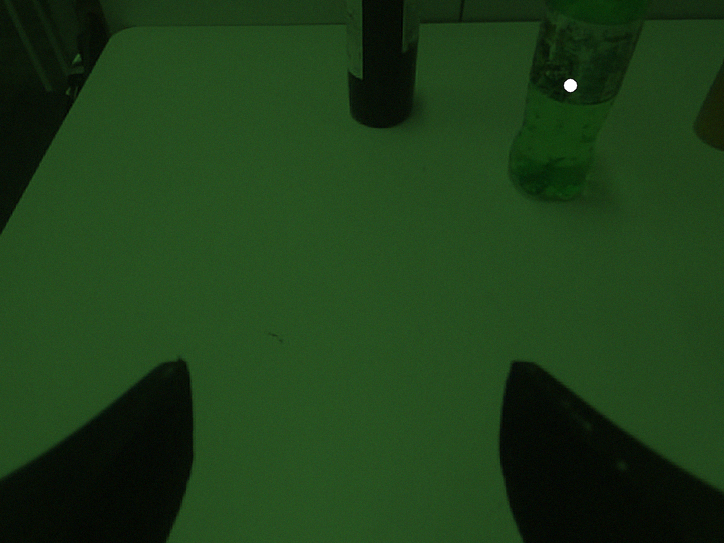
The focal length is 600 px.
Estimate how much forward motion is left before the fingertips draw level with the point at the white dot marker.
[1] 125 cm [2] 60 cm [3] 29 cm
[3] 29 cm

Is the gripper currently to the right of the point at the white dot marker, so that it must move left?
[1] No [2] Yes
[1] No

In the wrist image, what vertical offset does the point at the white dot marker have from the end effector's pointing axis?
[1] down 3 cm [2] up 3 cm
[2] up 3 cm

